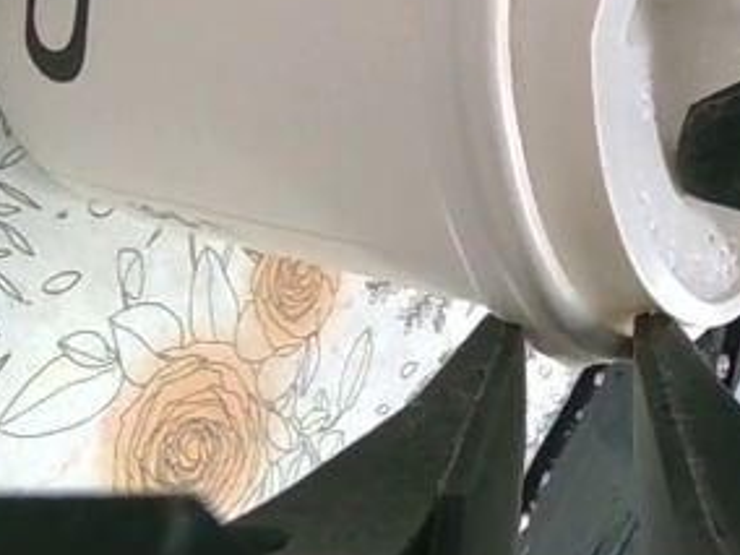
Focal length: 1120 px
- point (431,267) distance from the cup located at (269,40) (centimetres): 3.5
- the cup located at (269,40) camera range (centimetres): 14.2
- point (282,69) z-depth (centimetres): 14.1
- depth of point (423,136) (centimetres): 12.8
- distance between point (525,165) and point (423,136) (centimetres): 1.2
- distance from camera to point (525,165) (centimetres): 12.4
- depth at point (220,248) (centimetres): 24.1
- point (431,267) distance from lens (centimetres): 14.2
